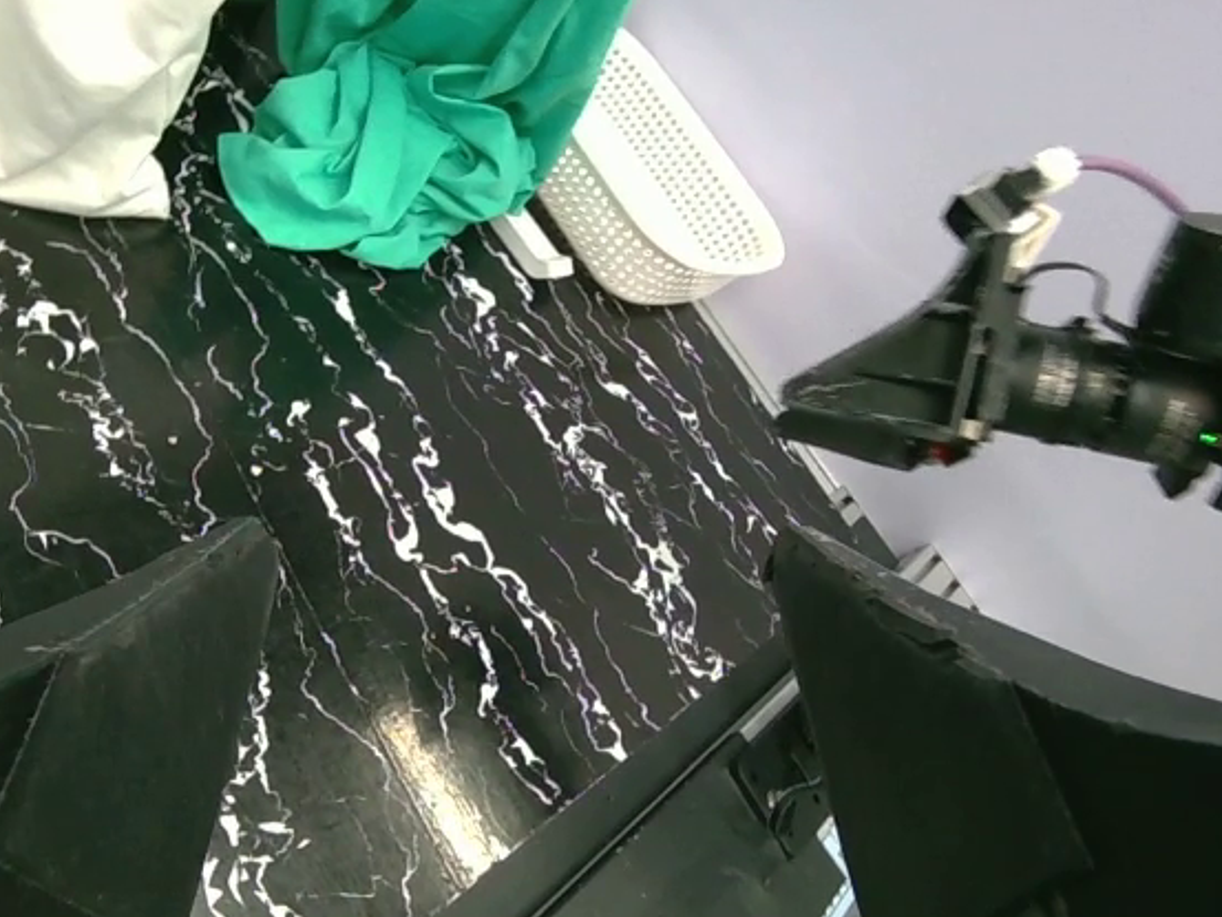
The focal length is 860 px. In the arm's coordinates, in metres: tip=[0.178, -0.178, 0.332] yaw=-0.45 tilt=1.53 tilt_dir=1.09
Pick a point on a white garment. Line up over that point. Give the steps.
White garment: at (16, 32)
Spot straight below the gripper: (138, 863)
Error right in the picture ~ -0.173 m
Error up in the picture ~ 0.332 m
Picture right, in the arm's axes = (cos(yaw), sin(yaw)) = (cos(-0.45), sin(-0.45)) = (0.900, -0.435)
Picture up, in the arm's axes = (-sin(yaw), cos(yaw)) = (0.435, 0.900)
Move = error right * picture right + error up * picture up = -0.173 * (0.900, -0.435) + 0.332 * (0.435, 0.900) = (-0.011, 0.374) m
New position = tip + move = (0.178, -0.178) + (-0.011, 0.374) = (0.167, 0.196) m
Distance to move = sqrt((-0.011)**2 + 0.374**2) = 0.374 m
Already lined up (within 0.02 m)? 0.374 >= 0.02, so no
